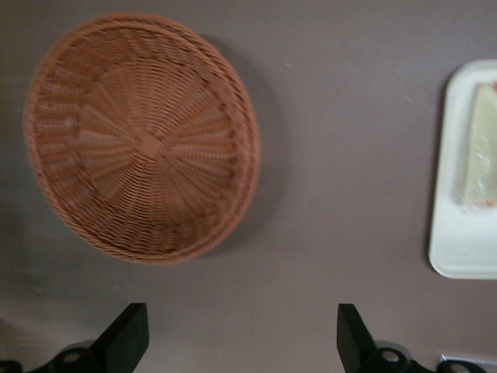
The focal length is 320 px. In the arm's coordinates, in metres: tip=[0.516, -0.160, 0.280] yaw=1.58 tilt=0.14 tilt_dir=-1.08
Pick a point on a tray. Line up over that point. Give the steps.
Tray: pixel (479, 251)
Spot straight below the gripper: (283, 195)
Gap right in the image ≈ 0.258 m
Gap up in the image ≈ -0.073 m
Image right, in the arm's axes = (cos(yaw), sin(yaw)) = (cos(1.58), sin(1.58)) = (-0.009, 1.000)
Image up, in the arm's axes = (-sin(yaw), cos(yaw)) = (-1.000, -0.009)
Move = gap right × image right + gap up × image up = 0.258 × (-0.009, 1.000) + (-0.073) × (-1.000, -0.009) = (0.071, 0.259) m
Target = tip + move = (0.516, -0.160) + (0.071, 0.259) = (0.587, 0.099) m
Length of the move = √(0.071² + 0.259²) = 0.269 m
Lined up before moving (within 0.02 m)? 0.269 ≥ 0.02, so no
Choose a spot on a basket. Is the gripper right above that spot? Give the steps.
Basket: pixel (143, 138)
Spot straight below the gripper: (283, 195)
Gap right in the image ≈ -0.183 m
Gap up in the image ≈ 0.079 m
Image right, in the arm's axes = (cos(yaw), sin(yaw)) = (cos(1.58), sin(1.58)) = (-0.009, 1.000)
Image up, in the arm's axes = (-sin(yaw), cos(yaw)) = (-1.000, -0.009)
Move = gap right × image right + gap up × image up = -0.183 × (-0.009, 1.000) + 0.079 × (-1.000, -0.009) = (-0.077, -0.184) m
Target = tip + move = (0.516, -0.160) + (-0.077, -0.184) = (0.439, -0.344) m
Length of the move = √((-0.077)² + (-0.184)²) = 0.199 m
Lined up (within 0.02 m)? 0.199 ≥ 0.02, so no
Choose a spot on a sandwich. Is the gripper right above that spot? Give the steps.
Sandwich: pixel (496, 150)
Spot straight below the gripper: (283, 195)
Gap right in the image ≈ 0.258 m
Gap up in the image ≈ 0.059 m
Image right, in the arm's axes = (cos(yaw), sin(yaw)) = (cos(1.58), sin(1.58)) = (-0.009, 1.000)
Image up, in the arm's axes = (-sin(yaw), cos(yaw)) = (-1.000, -0.009)
Move = gap right × image right + gap up × image up = 0.258 × (-0.009, 1.000) + 0.059 × (-1.000, -0.009) = (-0.061, 0.257) m
Target = tip + move = (0.516, -0.160) + (-0.061, 0.257) = (0.455, 0.097) m
Length of the move = √((-0.061)² + 0.257²) = 0.264 m
Lined up (within 0.02 m)? 0.264 ≥ 0.02, so no
